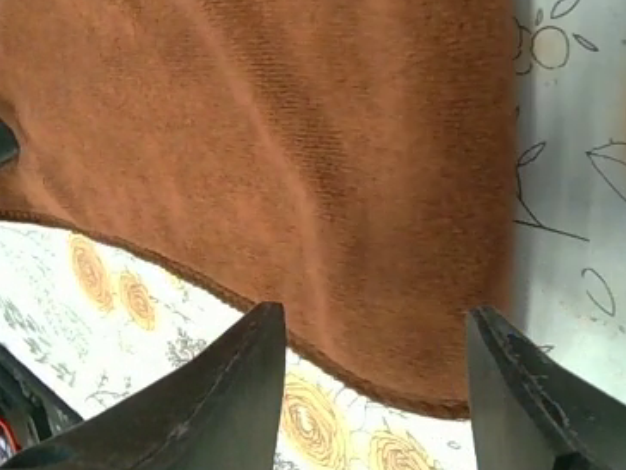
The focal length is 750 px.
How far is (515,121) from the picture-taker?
0.147 meters

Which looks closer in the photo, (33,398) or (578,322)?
(578,322)

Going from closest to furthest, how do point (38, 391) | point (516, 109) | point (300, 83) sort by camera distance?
1. point (516, 109)
2. point (300, 83)
3. point (38, 391)

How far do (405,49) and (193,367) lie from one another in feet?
0.262

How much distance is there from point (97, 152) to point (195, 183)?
61 mm

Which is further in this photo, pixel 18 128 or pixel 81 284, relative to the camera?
pixel 81 284

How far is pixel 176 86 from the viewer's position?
22.4cm

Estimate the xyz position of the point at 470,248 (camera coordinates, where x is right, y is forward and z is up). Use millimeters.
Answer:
(35, 162, -3)

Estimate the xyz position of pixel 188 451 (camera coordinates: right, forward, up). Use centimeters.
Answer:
(-1.3, 7.8, -2.2)

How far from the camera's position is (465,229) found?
160 millimetres

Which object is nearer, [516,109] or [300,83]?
[516,109]

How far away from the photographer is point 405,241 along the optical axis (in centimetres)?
17.2

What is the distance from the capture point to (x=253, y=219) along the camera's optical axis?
0.719ft

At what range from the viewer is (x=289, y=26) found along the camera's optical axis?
17.7 centimetres

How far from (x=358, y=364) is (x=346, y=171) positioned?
0.055 metres

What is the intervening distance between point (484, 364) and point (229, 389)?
0.145 feet

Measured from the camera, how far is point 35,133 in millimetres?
310

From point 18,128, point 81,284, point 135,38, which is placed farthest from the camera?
point 81,284

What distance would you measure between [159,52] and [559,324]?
0.457 feet

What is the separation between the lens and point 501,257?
0.526 ft

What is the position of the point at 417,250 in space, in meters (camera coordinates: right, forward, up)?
(0.024, 0.171, -0.004)

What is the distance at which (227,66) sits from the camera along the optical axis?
0.652ft

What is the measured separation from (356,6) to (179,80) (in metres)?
0.079
